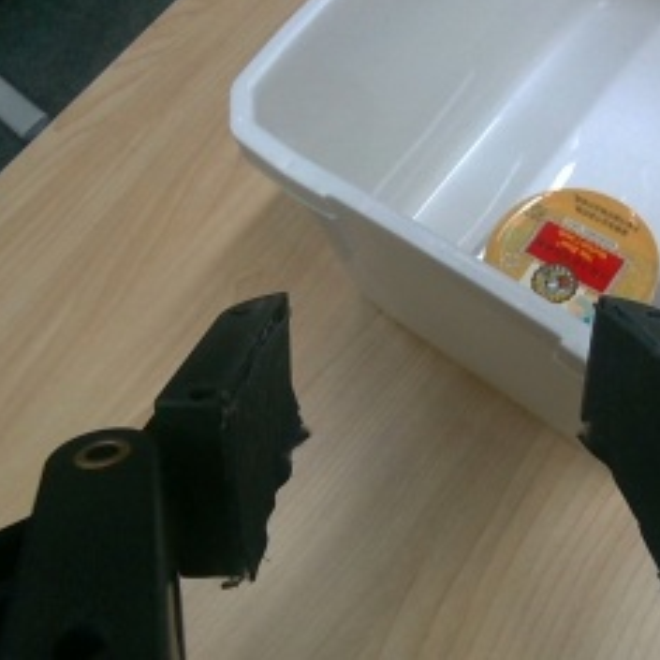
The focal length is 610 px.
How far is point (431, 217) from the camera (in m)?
0.297
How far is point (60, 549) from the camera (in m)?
0.053
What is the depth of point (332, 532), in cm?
25.6
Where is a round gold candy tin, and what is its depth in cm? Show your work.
Pixel: (571, 245)
Edge pixels: (516, 208), (651, 293)
Span in pixels = sqrt((651 - 516)^2 + (293 - 208)^2) = 160 px
True span ≈ 6.5 cm
Distance = focal length * true span / span in pixels = 610 * 6.5 / 160 = 24.8 cm
